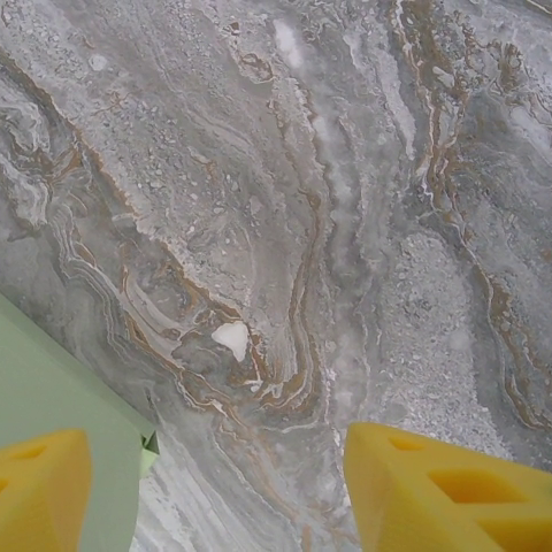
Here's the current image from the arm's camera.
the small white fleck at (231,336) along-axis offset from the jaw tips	0.139 metres
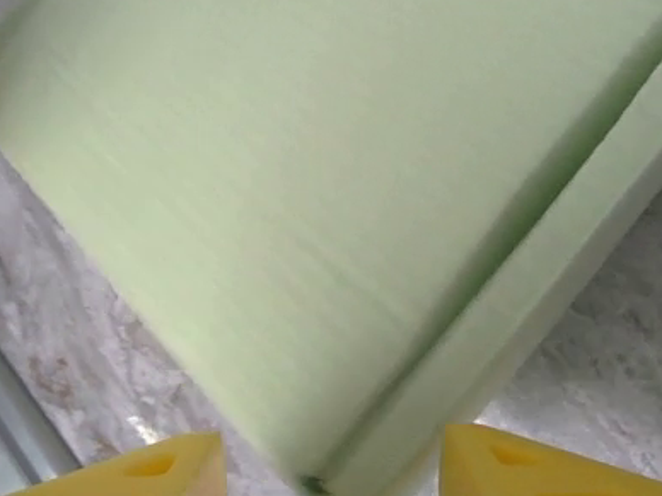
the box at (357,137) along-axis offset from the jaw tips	0.038 metres
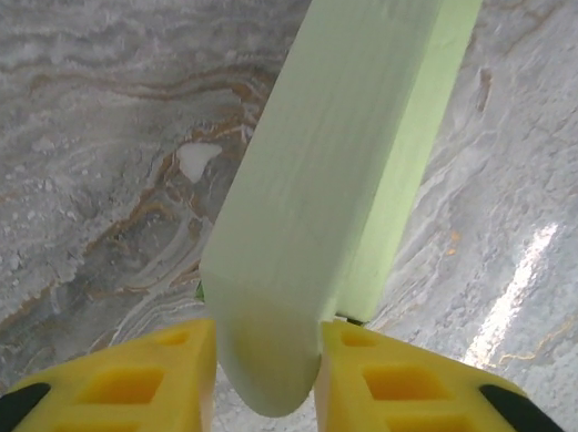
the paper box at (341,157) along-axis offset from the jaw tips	0.017 metres
